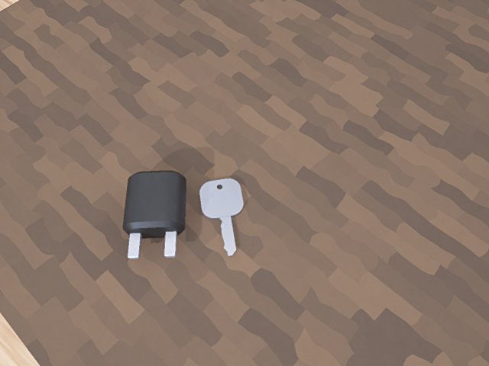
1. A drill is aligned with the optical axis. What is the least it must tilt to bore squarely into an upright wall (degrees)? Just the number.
62
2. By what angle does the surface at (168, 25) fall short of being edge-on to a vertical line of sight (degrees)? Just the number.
90
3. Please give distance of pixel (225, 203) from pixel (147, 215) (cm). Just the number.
5
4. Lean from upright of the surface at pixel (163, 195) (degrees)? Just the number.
86
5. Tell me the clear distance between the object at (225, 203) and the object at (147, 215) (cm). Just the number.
1
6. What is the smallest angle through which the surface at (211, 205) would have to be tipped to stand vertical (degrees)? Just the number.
90
